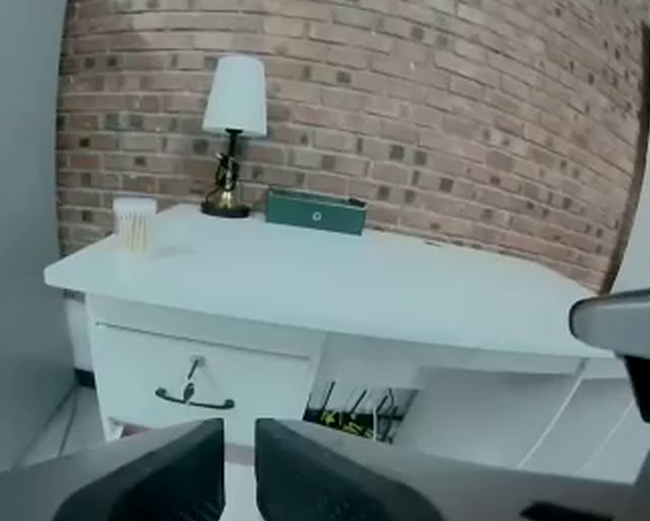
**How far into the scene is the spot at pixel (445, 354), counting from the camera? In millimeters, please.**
453 mm

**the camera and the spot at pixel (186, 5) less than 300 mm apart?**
nope

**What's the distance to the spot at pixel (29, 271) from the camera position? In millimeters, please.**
600 mm

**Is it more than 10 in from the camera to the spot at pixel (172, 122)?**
yep

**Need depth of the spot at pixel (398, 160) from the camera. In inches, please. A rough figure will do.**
37 in

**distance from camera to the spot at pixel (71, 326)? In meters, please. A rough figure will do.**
0.84 m

